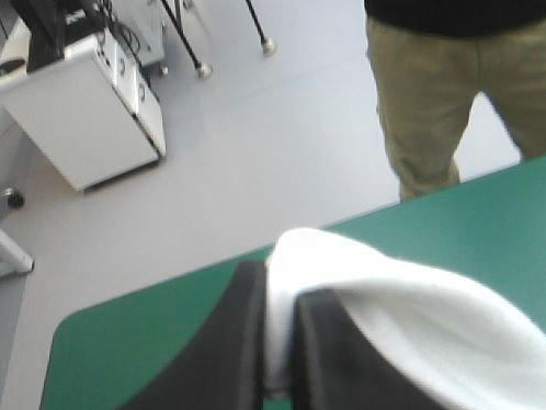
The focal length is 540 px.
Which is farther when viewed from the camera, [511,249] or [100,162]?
[100,162]

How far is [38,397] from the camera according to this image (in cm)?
175.0

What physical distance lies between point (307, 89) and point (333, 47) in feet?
1.016

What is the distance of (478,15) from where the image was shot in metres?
0.758

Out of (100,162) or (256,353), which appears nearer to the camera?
(256,353)

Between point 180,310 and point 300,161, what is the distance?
139.3cm

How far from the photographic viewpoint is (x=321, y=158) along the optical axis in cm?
203.1

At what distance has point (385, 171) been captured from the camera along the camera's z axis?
6.169ft

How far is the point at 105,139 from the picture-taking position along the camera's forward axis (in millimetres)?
2178

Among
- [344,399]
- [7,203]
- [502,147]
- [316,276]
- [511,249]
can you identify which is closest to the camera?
[344,399]

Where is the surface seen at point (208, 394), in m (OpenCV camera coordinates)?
(-0.008, 0.024, 0.072)

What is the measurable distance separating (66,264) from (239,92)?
1063mm

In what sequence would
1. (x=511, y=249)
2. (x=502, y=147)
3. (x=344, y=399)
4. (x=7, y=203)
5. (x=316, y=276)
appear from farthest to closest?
(x=7, y=203) > (x=502, y=147) > (x=511, y=249) > (x=316, y=276) > (x=344, y=399)

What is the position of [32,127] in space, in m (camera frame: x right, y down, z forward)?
(-0.910, -0.294, 2.054)

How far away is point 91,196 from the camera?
2.364 m

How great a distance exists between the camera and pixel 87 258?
2109 mm

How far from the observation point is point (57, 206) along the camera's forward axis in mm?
2398

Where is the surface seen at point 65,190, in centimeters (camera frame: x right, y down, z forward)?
(-93.3, -6.9, 246.0)

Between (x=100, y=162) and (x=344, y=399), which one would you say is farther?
(x=100, y=162)

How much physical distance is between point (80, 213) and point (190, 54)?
94.9cm

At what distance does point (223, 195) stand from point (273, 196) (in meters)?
0.219

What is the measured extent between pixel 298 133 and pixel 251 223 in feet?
1.529

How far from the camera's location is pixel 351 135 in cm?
206.3
